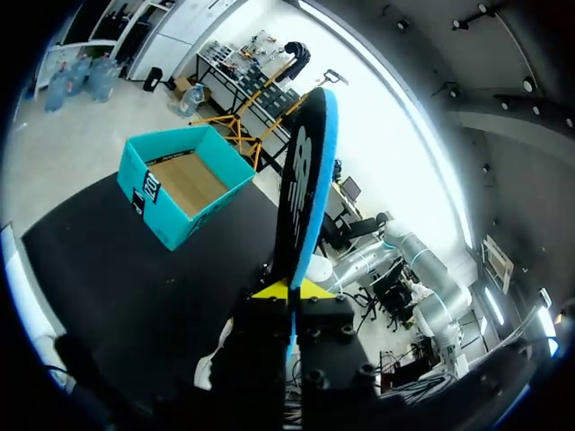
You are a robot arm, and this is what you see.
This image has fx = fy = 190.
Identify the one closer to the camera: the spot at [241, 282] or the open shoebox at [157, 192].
the open shoebox at [157, 192]
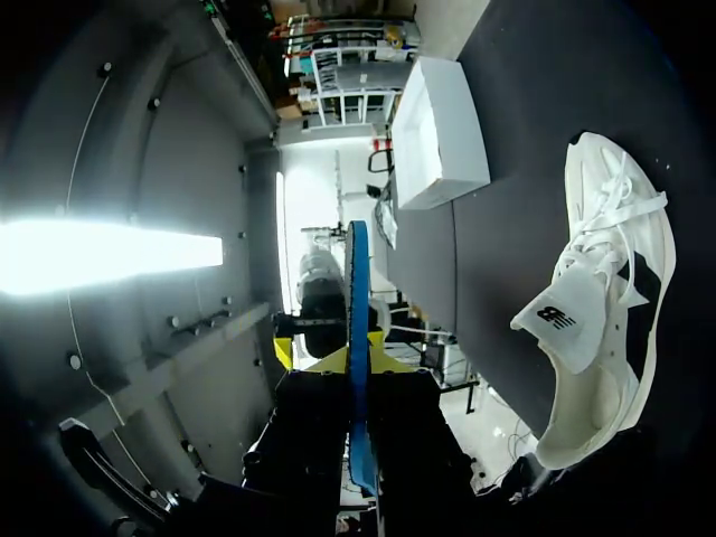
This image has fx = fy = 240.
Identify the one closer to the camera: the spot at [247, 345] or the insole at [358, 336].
the insole at [358, 336]
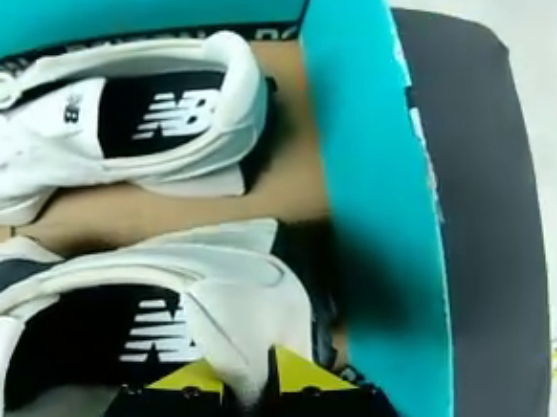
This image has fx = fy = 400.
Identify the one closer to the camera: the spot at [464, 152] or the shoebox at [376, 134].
the shoebox at [376, 134]
